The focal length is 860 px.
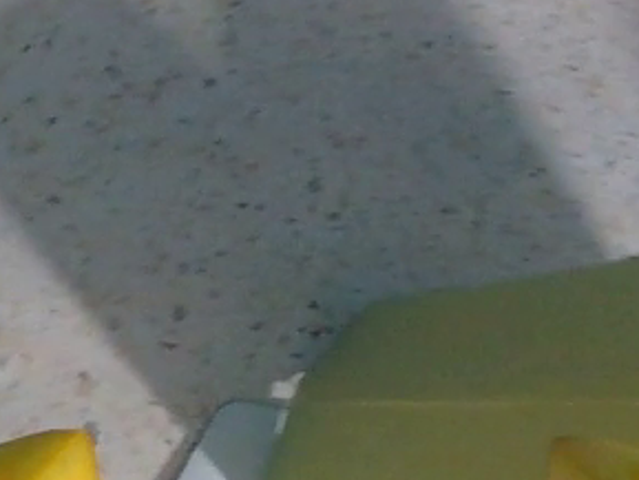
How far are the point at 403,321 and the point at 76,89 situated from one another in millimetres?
96

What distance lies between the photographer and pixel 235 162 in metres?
0.222

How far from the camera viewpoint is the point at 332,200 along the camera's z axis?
0.234 m

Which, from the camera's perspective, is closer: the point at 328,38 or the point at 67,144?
the point at 67,144

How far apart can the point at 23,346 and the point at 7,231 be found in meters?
0.026

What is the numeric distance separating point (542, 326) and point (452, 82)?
0.122 meters

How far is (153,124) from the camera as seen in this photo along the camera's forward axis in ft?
0.700

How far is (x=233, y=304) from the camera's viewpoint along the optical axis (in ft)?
0.707

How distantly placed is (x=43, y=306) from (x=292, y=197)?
70 mm

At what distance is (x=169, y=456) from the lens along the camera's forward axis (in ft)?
0.661

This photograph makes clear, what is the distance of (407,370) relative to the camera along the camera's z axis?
0.591 feet

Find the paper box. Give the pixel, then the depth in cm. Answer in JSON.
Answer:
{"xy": [551, 368], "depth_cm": 14.2}

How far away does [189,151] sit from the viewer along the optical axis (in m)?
0.217

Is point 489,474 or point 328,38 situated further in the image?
point 328,38

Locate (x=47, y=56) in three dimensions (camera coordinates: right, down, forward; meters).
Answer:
(-0.066, -0.044, 0.204)

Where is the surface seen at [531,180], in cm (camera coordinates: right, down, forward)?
(6.6, -1.9, 26.9)

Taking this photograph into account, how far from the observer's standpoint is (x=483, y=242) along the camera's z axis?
0.839 feet
